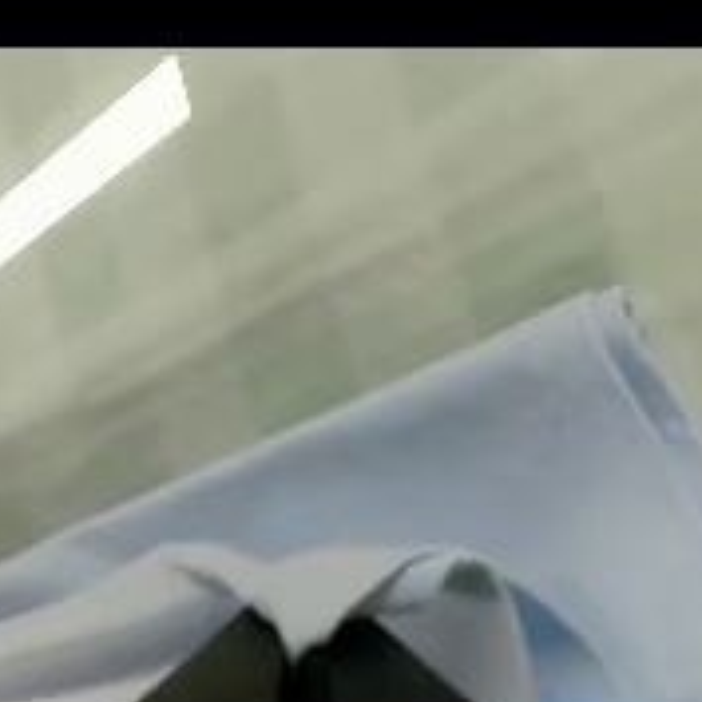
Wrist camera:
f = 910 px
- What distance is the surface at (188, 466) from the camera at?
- 29.3 cm
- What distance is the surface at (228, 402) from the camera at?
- 28.5 cm
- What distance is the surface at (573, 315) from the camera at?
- 22.0 cm
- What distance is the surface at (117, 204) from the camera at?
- 31.3 cm
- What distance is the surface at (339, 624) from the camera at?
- 16.2 cm
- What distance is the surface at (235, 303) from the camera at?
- 28.5 cm
